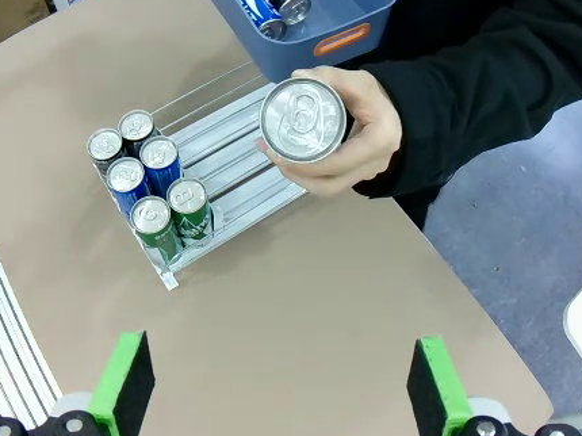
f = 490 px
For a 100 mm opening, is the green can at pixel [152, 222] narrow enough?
Yes
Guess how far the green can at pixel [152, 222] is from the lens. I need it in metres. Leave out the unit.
0.595
